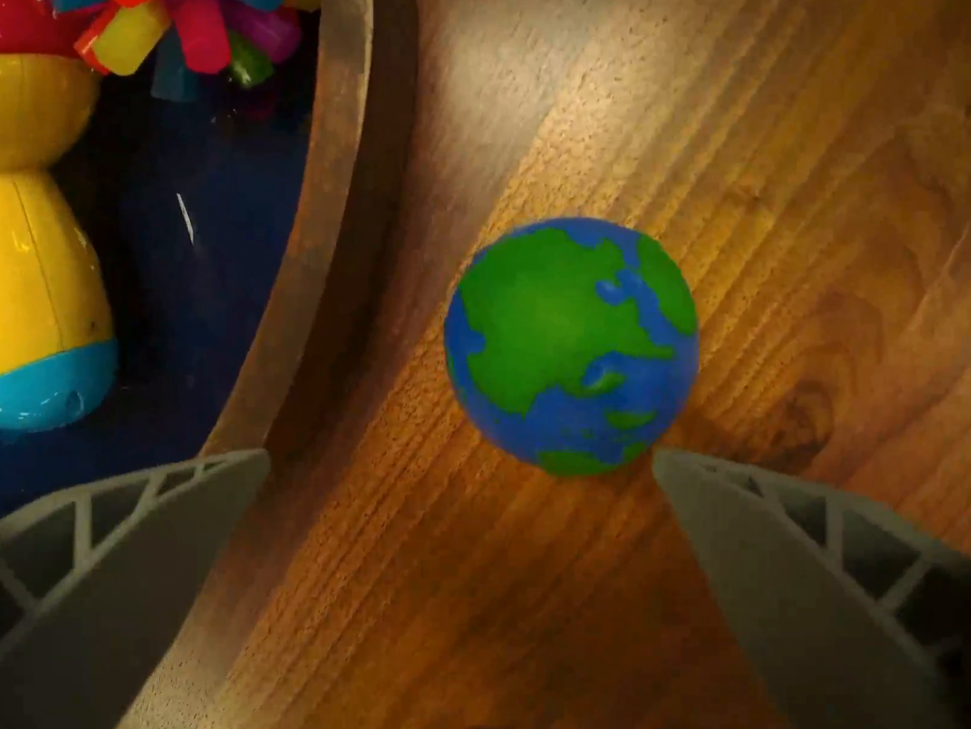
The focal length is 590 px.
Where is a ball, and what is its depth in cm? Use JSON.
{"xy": [573, 324], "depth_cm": 12.0}
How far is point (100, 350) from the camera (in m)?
0.18
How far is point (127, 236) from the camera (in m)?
0.20
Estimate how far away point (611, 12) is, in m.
0.17
